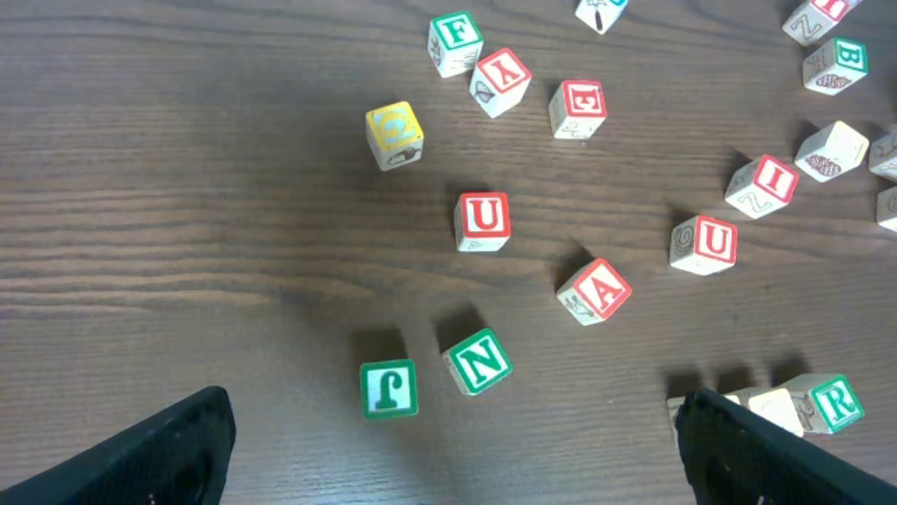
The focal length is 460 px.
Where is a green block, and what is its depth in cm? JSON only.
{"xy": [387, 376], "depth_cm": 25.3}
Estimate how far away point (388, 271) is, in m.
0.301
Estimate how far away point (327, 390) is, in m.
0.275
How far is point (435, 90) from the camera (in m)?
0.344
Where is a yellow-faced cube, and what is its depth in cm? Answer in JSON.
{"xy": [394, 126], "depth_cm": 29.6}
